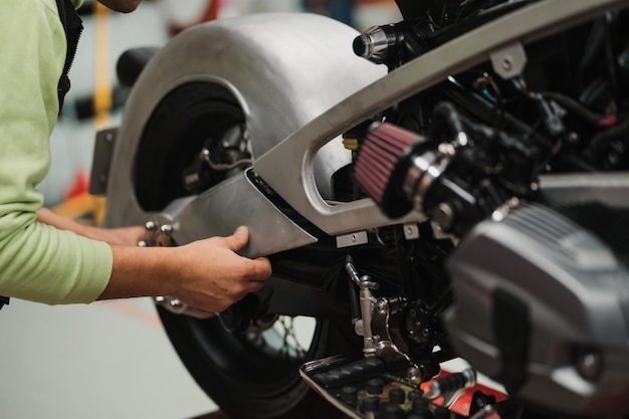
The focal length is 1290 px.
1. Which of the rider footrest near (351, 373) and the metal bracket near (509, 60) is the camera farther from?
rider footrest
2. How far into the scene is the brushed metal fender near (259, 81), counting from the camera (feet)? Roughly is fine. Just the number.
6
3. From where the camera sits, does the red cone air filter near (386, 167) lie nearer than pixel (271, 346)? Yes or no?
yes
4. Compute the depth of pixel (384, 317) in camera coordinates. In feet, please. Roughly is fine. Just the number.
5
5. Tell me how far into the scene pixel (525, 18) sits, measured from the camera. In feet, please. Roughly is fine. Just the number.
4
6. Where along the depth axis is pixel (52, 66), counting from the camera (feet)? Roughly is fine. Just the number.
5
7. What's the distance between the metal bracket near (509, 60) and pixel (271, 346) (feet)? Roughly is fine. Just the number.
3
